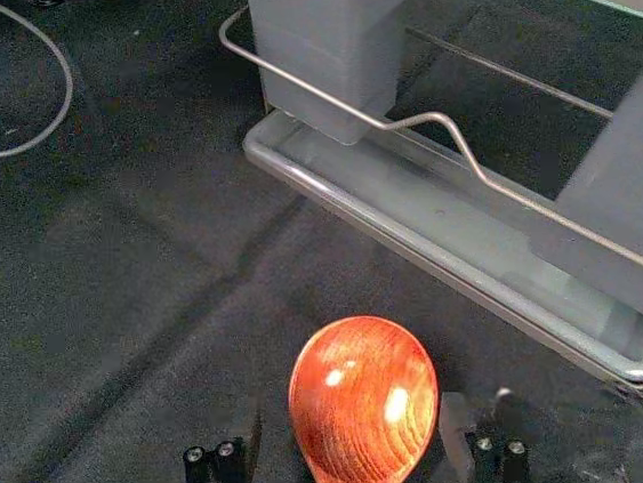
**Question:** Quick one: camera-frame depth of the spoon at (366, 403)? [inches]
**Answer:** 7.4

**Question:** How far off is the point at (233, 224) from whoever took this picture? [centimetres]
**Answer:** 25.6

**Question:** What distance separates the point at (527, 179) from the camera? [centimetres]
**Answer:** 26.9

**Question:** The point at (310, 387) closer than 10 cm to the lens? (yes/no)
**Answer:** no

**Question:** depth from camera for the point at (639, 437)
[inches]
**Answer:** 7.7

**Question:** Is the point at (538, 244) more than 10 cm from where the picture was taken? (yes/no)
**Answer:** yes

